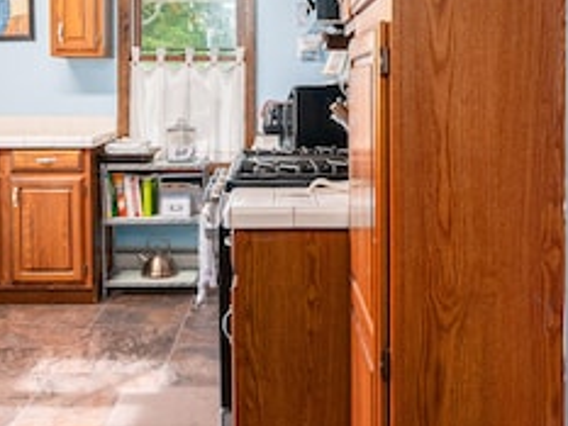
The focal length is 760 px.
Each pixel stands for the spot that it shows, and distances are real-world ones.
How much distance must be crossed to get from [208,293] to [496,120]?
11.1 feet

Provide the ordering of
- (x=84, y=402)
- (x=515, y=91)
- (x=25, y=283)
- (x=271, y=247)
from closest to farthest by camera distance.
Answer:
1. (x=515, y=91)
2. (x=271, y=247)
3. (x=84, y=402)
4. (x=25, y=283)

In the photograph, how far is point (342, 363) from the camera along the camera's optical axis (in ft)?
6.37

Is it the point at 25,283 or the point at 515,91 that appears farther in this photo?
the point at 25,283

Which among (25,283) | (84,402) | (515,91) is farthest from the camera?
(25,283)

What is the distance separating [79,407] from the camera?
2991 millimetres

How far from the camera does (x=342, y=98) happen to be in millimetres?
3198

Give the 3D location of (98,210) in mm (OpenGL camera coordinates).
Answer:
(-1017, 35, -4388)

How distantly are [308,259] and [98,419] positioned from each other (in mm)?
1349

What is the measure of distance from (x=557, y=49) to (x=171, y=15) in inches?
149

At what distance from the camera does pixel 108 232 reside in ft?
14.7

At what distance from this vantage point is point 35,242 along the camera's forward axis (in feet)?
13.9

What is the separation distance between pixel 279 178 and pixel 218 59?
7.89 ft

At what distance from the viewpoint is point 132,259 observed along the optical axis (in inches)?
187

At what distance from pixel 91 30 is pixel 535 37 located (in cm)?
359

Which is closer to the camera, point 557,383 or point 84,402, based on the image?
point 557,383

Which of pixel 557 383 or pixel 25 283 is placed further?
pixel 25 283

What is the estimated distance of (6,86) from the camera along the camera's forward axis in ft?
15.4

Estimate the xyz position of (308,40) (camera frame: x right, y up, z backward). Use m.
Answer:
(0.13, 0.87, -3.72)

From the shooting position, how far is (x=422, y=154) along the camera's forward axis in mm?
1197

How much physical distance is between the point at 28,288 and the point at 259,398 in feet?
8.82

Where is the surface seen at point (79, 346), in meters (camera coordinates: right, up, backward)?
(-0.91, -0.58, -3.66)

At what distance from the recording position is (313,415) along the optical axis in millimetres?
1970
